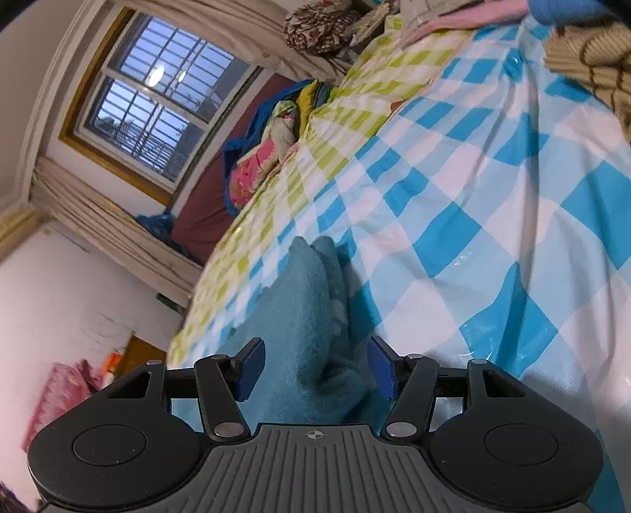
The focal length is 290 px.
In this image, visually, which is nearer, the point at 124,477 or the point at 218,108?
the point at 124,477

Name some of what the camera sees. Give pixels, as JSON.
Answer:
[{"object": "garment", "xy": [312, 316]}]

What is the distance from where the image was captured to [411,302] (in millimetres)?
211

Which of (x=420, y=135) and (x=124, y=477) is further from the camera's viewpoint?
(x=420, y=135)

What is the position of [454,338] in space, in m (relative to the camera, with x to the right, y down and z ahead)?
(0.083, 0.039, 0.161)

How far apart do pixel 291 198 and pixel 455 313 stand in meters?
0.566

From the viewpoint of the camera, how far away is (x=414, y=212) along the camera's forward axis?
27.5 centimetres

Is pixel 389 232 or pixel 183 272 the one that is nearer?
pixel 389 232

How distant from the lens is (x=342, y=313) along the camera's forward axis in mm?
260

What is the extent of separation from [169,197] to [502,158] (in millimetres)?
2642

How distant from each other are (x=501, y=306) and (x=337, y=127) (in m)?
0.684

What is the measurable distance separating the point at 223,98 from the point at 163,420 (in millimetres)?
2523

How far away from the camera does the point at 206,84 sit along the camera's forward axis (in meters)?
1.924

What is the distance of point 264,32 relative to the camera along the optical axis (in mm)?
1475

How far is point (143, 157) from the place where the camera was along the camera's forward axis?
2217 mm

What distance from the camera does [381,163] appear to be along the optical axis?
0.408m

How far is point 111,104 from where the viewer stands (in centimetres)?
188.1

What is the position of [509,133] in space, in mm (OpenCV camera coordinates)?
(170, -123, 197)
